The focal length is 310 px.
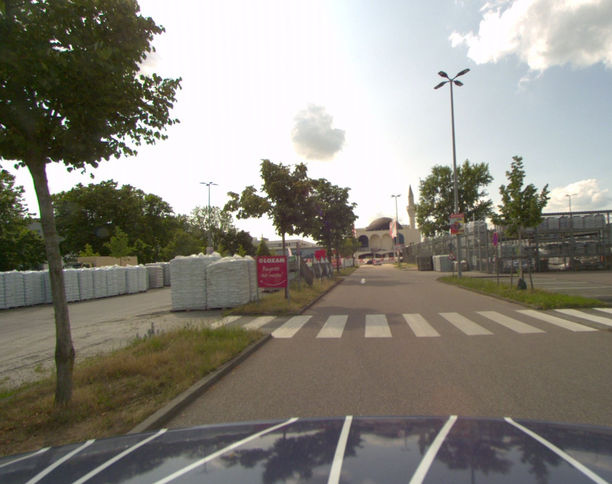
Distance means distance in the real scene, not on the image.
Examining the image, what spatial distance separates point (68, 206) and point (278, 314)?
266 feet

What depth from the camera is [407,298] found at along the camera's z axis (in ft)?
40.0

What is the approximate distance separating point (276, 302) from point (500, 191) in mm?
9369

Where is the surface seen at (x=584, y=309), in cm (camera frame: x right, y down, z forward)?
(752, 180, 722)

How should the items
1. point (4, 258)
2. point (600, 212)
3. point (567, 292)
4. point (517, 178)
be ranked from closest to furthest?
point (517, 178) → point (567, 292) → point (600, 212) → point (4, 258)

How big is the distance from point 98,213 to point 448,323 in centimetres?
8505

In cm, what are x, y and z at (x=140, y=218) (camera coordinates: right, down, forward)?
(-3608, -484, 7603)

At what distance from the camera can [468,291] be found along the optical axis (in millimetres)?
12957

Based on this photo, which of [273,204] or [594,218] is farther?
[594,218]

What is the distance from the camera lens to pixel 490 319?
23.6 ft

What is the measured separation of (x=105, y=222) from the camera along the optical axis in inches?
2827

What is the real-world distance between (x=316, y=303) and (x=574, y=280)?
51.3 feet

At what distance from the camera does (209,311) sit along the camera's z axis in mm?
10588

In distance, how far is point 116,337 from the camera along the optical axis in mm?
8285

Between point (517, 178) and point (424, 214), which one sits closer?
point (517, 178)

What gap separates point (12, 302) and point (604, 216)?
125 ft

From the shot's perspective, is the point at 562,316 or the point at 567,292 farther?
the point at 567,292

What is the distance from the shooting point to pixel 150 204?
82.9 metres

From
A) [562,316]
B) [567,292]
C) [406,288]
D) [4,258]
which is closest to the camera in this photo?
[562,316]

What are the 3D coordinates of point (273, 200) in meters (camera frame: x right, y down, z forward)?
(-1.06, -1.47, 11.46)

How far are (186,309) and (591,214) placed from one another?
95.0 feet

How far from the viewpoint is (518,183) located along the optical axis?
10023 mm

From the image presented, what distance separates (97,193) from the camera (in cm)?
7635
